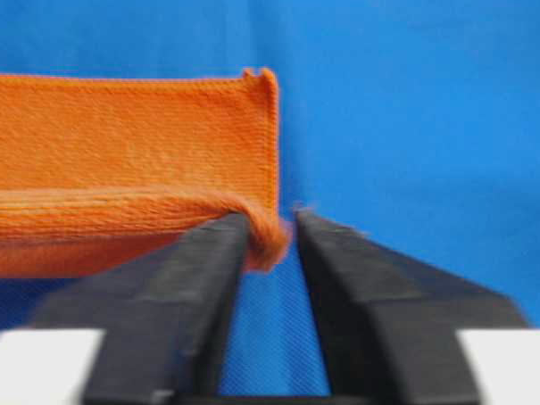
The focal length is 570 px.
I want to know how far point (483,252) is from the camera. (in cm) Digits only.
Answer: 23.8
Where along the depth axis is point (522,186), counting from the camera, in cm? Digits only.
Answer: 25.4
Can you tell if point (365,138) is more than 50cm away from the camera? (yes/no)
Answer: no
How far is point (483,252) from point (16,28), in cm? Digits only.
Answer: 22.5
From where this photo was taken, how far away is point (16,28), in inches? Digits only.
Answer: 9.9
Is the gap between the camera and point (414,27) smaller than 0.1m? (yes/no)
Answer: no
